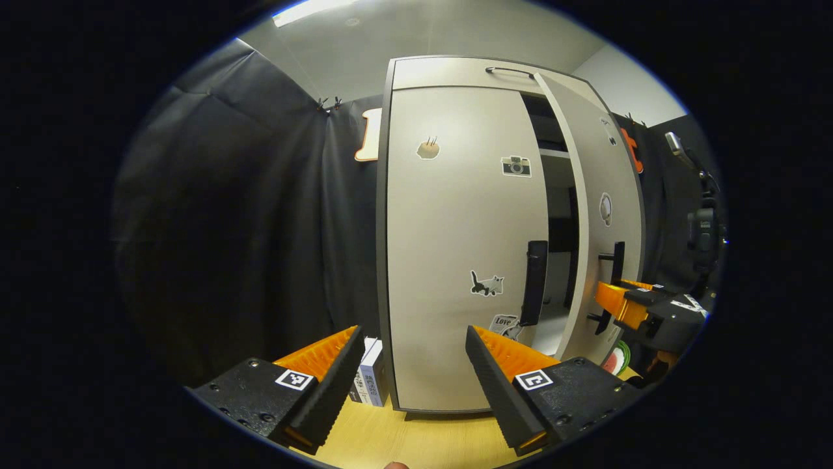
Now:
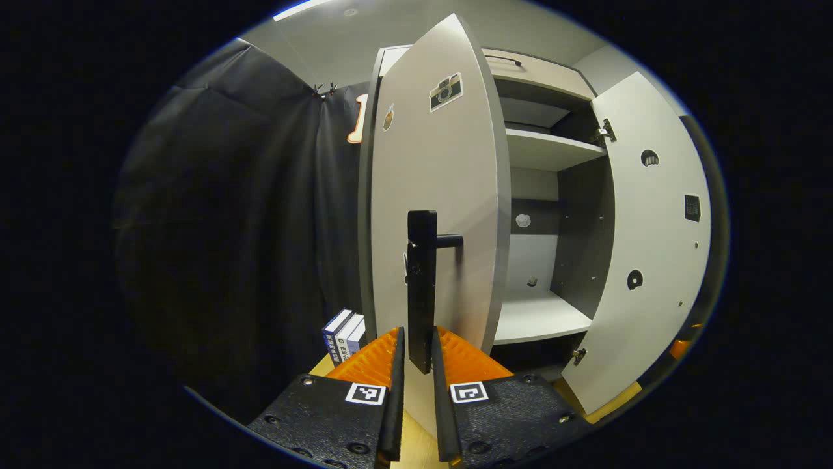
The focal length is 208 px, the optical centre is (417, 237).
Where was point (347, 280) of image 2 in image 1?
[356, 301]
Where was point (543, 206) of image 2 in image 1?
[563, 223]
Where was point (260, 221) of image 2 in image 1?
[266, 240]
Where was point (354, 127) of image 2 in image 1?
[361, 144]
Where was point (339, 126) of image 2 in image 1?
[345, 143]
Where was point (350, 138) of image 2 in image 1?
[357, 156]
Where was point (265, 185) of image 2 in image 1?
[270, 203]
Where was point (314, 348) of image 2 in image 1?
hidden
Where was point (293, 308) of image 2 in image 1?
[300, 329]
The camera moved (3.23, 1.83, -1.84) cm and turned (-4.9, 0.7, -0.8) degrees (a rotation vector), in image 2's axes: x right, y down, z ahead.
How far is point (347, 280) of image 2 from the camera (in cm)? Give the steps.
In image 1: (356, 301)
Lens distortion: too large to triangulate
Depth by eye ≈ 82.0 cm
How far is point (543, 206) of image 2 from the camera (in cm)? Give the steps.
In image 1: (563, 223)
Lens distortion: too large to triangulate
Depth by eye ≈ 53.9 cm
